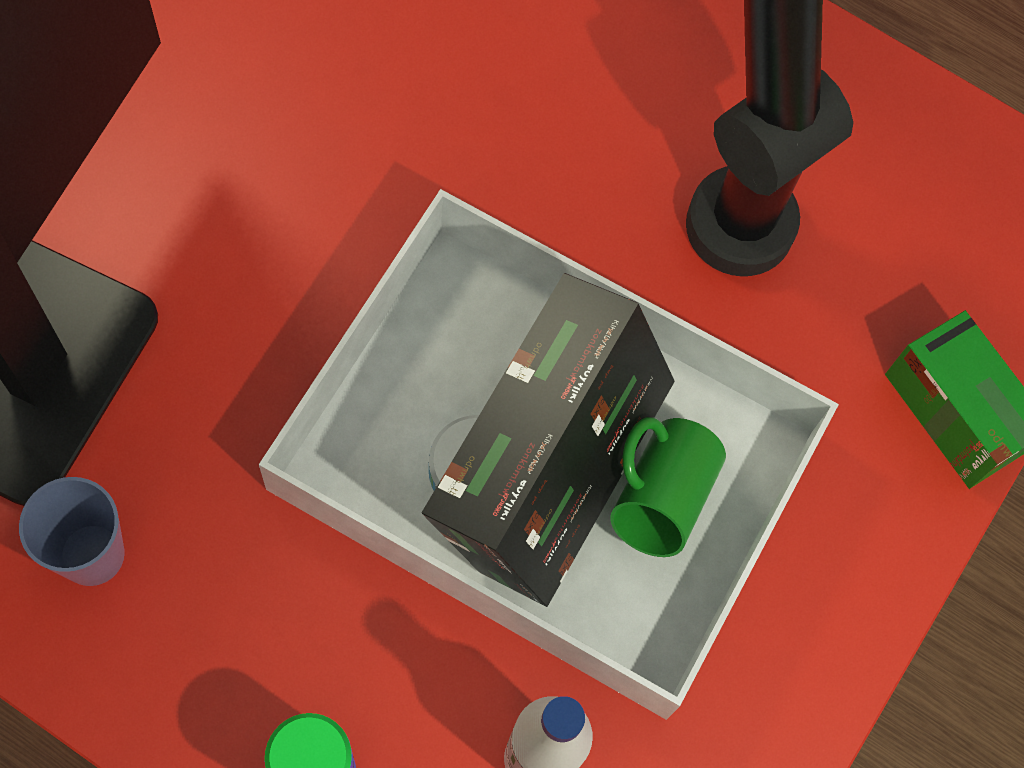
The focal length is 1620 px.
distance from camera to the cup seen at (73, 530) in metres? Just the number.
1.40

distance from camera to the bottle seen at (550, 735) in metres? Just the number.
1.15

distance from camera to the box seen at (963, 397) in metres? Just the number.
1.41

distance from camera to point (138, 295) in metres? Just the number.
1.47

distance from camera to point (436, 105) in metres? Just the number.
1.57

